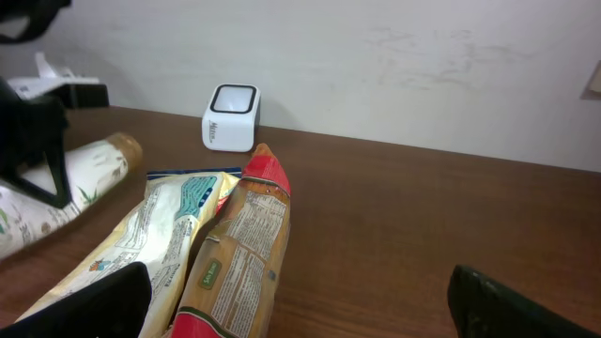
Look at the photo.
Set the gripper width for the scanner located at (231, 115): how wide is it? Tell me briefly. Answer: That'd be about 0.094 m.
